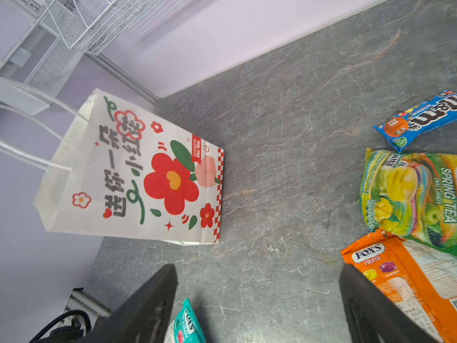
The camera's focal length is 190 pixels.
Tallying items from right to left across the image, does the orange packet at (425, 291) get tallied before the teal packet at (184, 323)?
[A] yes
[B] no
[A]
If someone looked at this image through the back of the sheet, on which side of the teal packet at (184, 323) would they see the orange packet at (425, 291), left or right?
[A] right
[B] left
[B]
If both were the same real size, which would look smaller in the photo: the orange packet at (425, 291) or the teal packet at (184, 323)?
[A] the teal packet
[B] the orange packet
[A]
